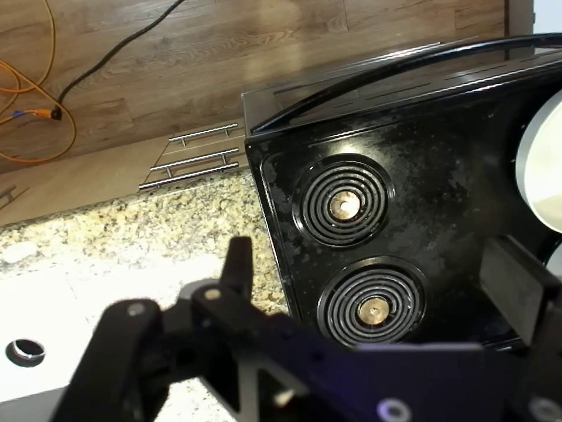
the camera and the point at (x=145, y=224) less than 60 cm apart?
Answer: no
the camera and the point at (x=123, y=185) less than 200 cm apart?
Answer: yes
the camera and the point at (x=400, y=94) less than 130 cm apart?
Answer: yes
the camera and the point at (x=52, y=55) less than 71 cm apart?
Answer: no
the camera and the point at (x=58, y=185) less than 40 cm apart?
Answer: no
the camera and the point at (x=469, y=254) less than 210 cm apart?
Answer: yes
